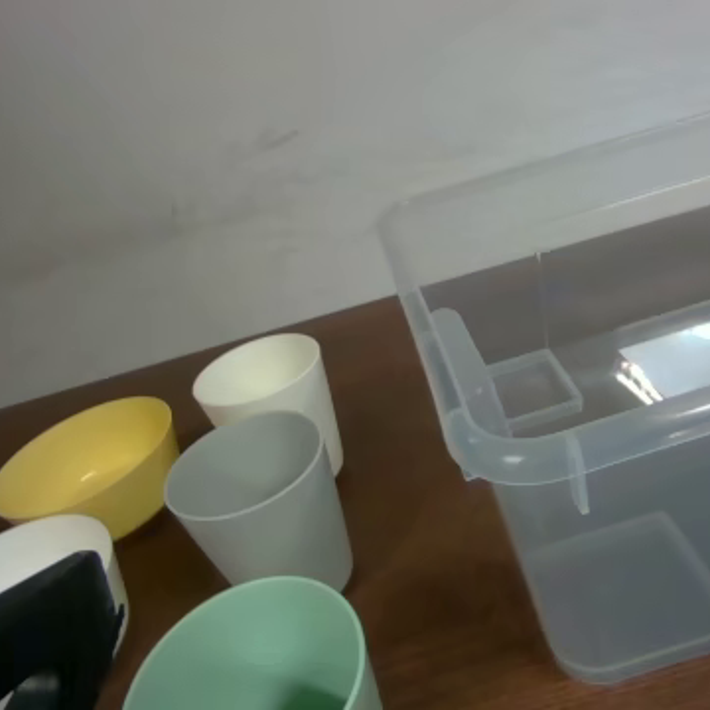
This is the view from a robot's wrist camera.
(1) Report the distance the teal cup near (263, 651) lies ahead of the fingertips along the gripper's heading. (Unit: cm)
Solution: 9.1 centimeters.
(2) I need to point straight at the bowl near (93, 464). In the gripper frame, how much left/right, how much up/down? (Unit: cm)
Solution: Left 24.3 centimeters; down 20.3 centimeters.
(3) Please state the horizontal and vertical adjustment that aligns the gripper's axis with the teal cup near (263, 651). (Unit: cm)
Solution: Left 5.9 centimeters; down 12.7 centimeters.
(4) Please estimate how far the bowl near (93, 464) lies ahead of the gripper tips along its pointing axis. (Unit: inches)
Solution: 12.2 inches.
